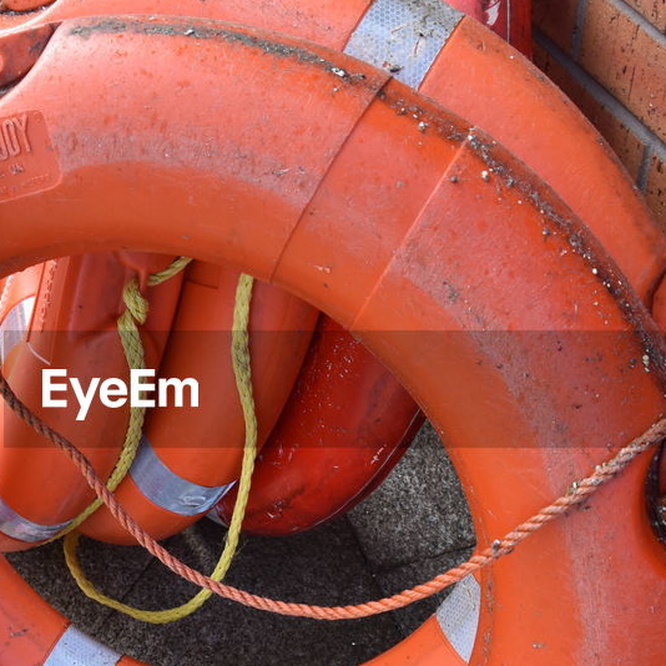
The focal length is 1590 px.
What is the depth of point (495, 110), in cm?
117.0
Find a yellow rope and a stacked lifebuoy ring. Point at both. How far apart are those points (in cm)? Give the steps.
Yellow rope: pixel (243, 482), depth ≈ 139.7 cm
Stacked lifebuoy ring: pixel (316, 238), depth ≈ 105.6 cm
Gap across the image ≈ 18.8 cm
Depth gap = 139.7 - 105.6 = 34.1 cm
Total distance = √(gap across the image² + depth gap²) = √(18.8² + 34.1²) = 38.9 cm
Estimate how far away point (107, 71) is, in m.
1.066
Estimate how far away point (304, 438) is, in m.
1.418
